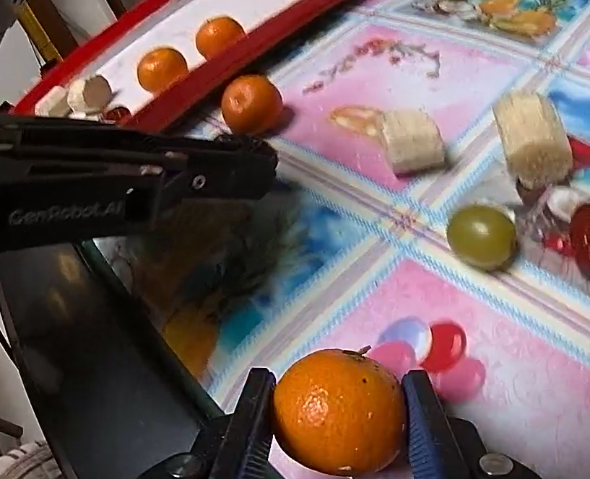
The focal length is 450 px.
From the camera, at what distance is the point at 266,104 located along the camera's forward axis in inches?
9.23

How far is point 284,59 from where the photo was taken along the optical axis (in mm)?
302

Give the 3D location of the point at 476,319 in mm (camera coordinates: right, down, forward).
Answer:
(65, 28, 147)

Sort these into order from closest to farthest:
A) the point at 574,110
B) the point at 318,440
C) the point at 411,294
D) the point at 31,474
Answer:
the point at 318,440
the point at 411,294
the point at 574,110
the point at 31,474

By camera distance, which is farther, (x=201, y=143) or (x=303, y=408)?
(x=201, y=143)

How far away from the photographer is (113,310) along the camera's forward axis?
0.201 m

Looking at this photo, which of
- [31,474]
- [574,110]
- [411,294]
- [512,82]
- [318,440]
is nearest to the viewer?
[318,440]

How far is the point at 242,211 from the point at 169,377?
8.6cm

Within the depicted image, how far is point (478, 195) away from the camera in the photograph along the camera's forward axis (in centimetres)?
18.0

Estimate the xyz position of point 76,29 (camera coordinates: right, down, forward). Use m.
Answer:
(-1.070, -1.016, 1.787)

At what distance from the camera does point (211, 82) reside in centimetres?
27.5

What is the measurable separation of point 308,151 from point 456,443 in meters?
0.177

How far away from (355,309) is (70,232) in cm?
10.5

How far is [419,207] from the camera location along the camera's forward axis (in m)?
0.186

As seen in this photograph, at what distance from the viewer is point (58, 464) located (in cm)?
16.4

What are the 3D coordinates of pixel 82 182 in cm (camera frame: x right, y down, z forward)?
(-5.4, -1.5, 10.3)

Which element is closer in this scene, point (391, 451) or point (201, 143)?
point (391, 451)

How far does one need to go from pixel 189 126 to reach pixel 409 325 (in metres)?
0.200

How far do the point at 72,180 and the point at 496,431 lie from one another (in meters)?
0.143

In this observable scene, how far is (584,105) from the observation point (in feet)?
0.632

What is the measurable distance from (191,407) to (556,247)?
15.7 centimetres

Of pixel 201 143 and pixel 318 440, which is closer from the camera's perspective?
pixel 318 440

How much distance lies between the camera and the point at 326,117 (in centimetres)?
24.3
